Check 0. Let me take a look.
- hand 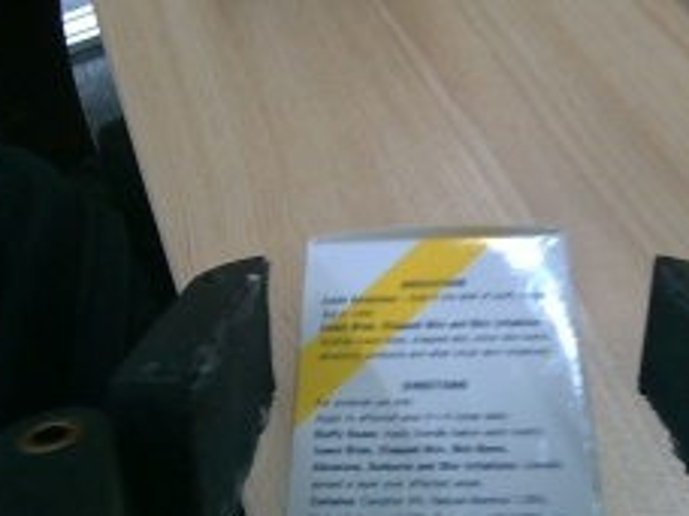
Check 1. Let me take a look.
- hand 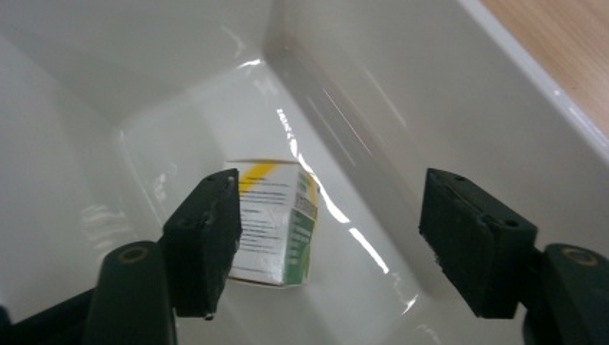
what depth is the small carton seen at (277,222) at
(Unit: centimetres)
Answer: 17.5 centimetres.
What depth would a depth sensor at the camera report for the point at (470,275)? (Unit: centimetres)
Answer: 7.8 centimetres, roughly.
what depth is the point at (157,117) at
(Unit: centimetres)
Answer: I'd estimate 23.3 centimetres.
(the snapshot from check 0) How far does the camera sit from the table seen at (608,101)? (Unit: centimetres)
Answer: About 18.1 centimetres.
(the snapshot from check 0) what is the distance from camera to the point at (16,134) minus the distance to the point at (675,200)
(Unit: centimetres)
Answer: By about 25.6 centimetres.
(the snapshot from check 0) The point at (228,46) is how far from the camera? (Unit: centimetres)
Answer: About 21.3 centimetres.
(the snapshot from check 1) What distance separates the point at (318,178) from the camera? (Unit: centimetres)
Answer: I'd say 22.6 centimetres.
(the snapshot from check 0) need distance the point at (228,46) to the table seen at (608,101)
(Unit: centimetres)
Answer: ~11.8 centimetres
